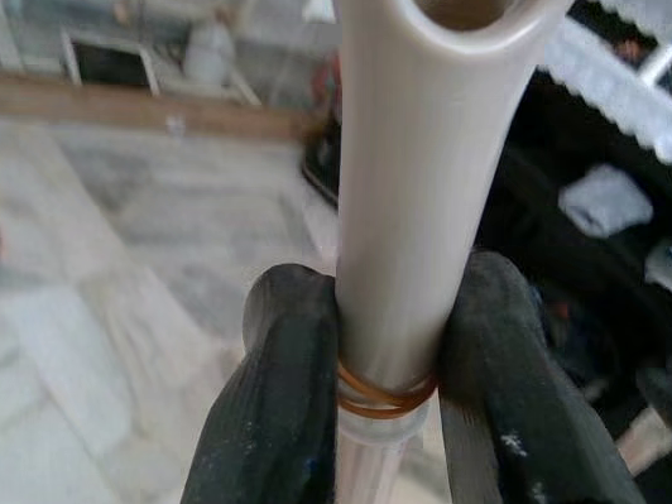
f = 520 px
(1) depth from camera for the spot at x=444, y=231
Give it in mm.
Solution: 71 millimetres from the camera.
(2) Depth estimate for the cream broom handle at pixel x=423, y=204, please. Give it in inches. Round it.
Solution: About 3 inches from the camera.
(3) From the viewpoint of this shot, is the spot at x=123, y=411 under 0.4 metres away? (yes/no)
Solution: no
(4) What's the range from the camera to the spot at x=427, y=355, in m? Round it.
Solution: About 0.09 metres from the camera.
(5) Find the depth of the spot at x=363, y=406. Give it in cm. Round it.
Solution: Somewhere near 9 centimetres.
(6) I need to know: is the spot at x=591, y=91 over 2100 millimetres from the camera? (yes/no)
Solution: no
